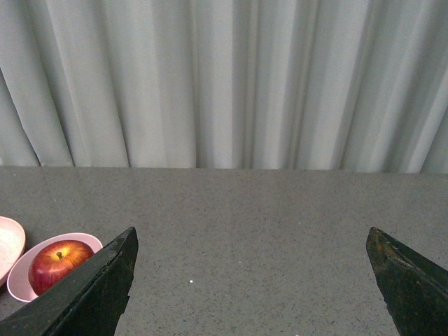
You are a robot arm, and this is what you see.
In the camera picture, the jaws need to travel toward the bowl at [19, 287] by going down.
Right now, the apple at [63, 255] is thirty-four centimetres from the gripper tips.
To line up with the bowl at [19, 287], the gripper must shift left.
